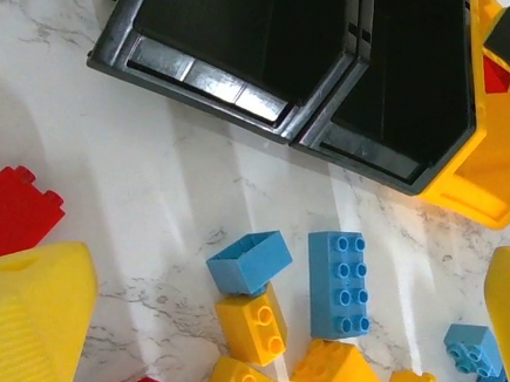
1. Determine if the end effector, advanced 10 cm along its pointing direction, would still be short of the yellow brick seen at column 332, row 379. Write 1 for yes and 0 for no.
0
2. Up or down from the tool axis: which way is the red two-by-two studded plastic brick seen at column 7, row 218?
Down.
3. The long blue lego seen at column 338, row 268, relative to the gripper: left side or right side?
Right.
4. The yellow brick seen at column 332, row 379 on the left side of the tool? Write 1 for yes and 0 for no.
0
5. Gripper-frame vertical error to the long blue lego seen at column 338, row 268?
14.1 cm down.
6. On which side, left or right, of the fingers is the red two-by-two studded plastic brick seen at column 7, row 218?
Left.
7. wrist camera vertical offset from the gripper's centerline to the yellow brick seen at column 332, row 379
16.9 cm down.
